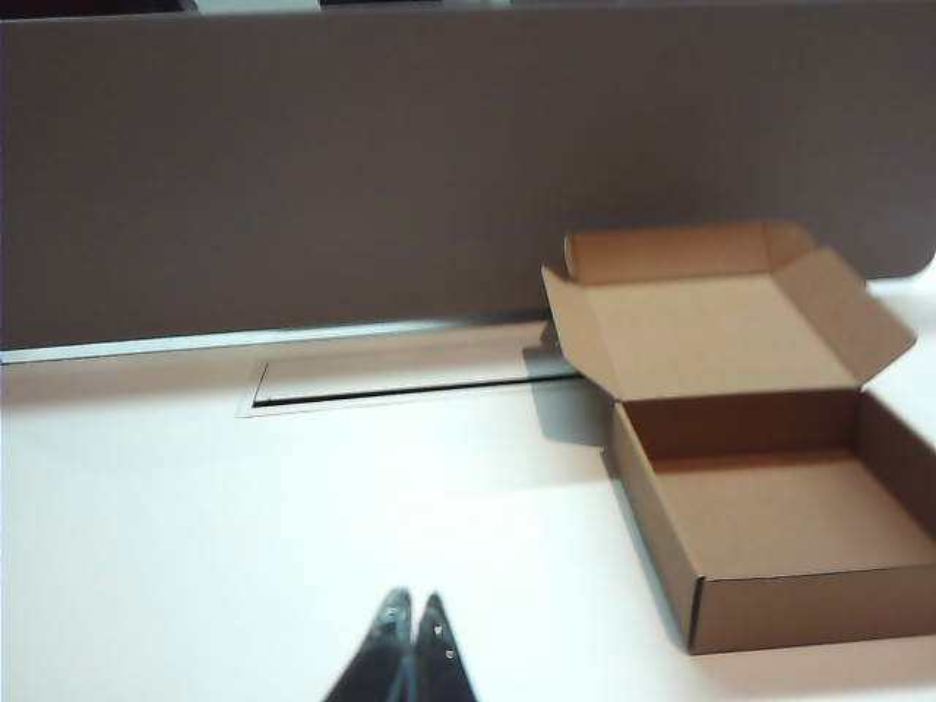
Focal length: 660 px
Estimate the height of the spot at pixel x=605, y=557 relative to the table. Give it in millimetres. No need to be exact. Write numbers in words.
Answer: Zero millimetres
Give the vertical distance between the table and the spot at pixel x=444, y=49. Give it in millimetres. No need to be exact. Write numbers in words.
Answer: Three hundred four millimetres
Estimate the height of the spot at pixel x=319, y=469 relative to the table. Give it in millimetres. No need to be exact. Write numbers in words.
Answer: Zero millimetres
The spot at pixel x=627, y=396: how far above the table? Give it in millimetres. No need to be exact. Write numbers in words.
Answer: Sixty millimetres
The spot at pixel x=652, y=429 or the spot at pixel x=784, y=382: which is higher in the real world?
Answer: The spot at pixel x=784, y=382
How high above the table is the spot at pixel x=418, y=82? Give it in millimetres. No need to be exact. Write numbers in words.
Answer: Two hundred seventy-six millimetres
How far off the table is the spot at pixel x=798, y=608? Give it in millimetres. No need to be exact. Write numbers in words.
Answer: Thirty-five millimetres
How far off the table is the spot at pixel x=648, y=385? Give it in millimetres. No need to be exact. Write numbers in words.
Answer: Sixty-one millimetres
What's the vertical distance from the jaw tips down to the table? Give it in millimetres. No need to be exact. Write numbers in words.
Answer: Two hundred seventy-seven millimetres
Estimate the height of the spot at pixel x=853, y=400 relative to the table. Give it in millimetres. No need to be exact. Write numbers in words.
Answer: Forty-eight millimetres
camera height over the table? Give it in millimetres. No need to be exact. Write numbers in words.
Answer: Three hundred fifty-six millimetres
